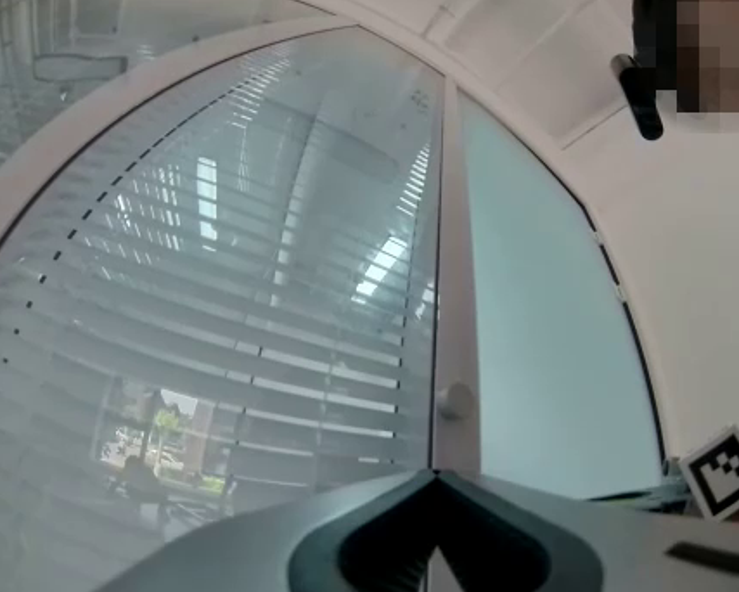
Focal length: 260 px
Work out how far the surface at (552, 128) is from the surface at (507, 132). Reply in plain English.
The 3D distance between the surface at (552, 128) and the surface at (507, 132) comes to 172.7cm.
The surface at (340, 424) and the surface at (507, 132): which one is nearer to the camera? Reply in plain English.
In the comparison between the surface at (340, 424) and the surface at (507, 132), the closer to the camera is the surface at (340, 424).
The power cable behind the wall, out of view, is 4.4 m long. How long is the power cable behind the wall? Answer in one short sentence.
The power cable behind the wall is 4.4 m long.
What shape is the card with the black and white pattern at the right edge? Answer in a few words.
It looks square.
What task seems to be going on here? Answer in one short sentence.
The gripper seems to be approaching a glass-panelled door or cabinet, perhaps to open it.
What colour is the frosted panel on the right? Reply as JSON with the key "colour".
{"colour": "pale blue-green"}
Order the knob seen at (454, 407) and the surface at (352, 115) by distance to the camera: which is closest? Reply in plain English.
When the knob seen at (454, 407) and the surface at (352, 115) are compared by distance to the camera, the closer is the knob seen at (454, 407).
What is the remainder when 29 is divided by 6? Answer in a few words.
The remainder is 5.
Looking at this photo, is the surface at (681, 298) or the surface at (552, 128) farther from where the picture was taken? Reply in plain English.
Depth comparison of the surface at (681, 298) and the surface at (552, 128): the farther is the surface at (552, 128).
